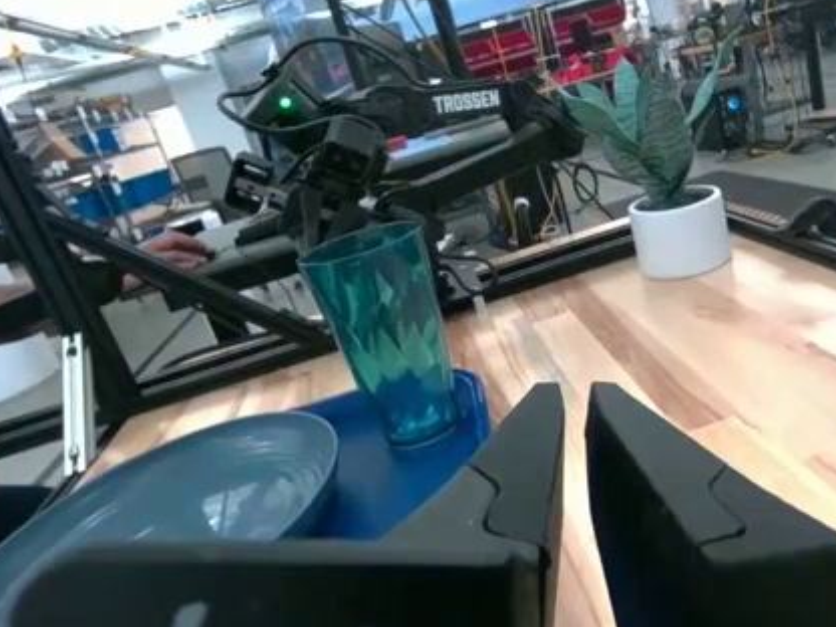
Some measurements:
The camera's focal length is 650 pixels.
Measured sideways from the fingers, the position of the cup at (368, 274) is 11 centimeters left.
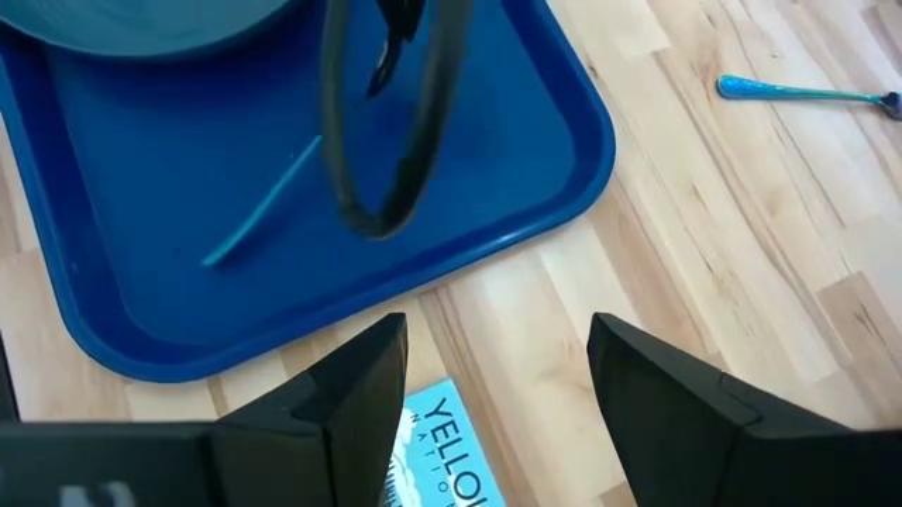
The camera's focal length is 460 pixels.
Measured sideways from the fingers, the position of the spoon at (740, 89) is 21 centimeters right.
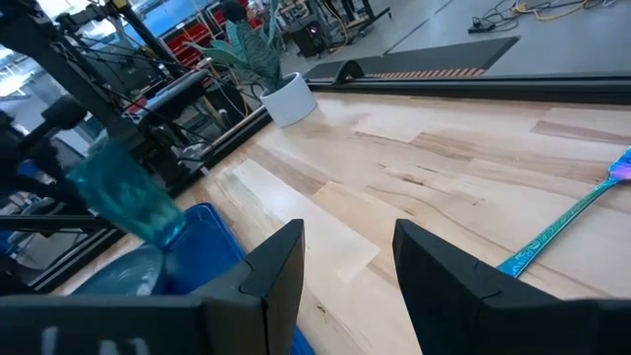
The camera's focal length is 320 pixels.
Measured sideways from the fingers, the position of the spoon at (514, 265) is 12 centimeters right.
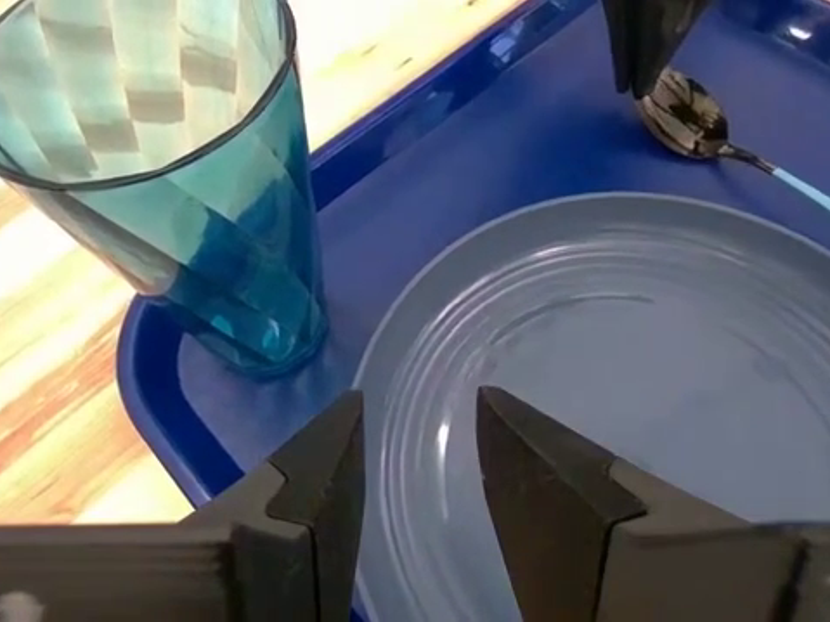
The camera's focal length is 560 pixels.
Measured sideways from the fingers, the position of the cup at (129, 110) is 9 centimeters left.
